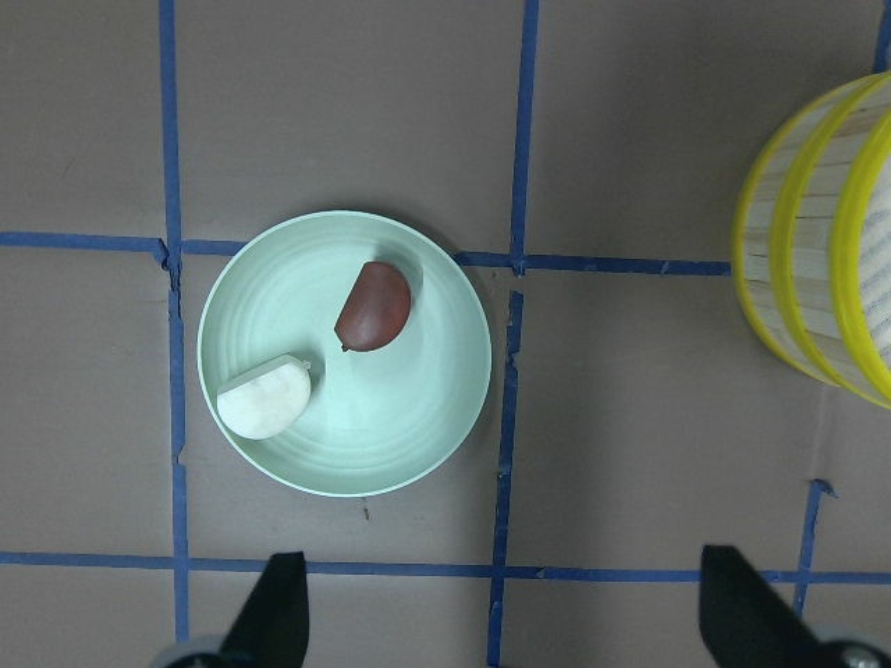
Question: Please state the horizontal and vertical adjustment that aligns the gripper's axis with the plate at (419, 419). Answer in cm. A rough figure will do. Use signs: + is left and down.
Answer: (+4, +4)

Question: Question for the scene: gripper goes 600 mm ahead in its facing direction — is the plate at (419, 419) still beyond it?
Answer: no

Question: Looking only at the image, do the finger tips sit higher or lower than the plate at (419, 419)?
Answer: lower

